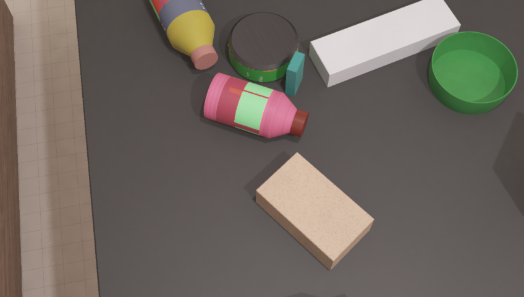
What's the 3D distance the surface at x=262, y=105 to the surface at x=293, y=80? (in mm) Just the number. 60
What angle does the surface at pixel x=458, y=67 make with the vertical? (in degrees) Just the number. 90
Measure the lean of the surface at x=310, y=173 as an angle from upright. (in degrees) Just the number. 90
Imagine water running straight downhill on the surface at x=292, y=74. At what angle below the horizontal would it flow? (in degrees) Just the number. 89
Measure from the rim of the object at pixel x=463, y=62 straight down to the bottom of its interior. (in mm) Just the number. 32
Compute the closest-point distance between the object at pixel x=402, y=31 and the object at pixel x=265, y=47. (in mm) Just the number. 14
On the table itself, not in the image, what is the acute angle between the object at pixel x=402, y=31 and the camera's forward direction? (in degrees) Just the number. 65
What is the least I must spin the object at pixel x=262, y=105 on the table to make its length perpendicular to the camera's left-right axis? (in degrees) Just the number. 71
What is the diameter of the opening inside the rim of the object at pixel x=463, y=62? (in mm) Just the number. 98
